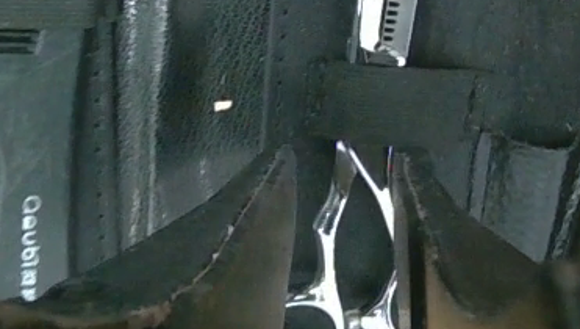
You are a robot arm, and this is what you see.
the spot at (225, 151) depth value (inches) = 6
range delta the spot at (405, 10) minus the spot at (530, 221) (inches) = -1
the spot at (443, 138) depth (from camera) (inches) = 6
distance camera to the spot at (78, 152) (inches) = 6
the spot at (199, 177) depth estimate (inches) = 6
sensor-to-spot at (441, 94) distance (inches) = 6
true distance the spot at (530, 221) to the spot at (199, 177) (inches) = 3
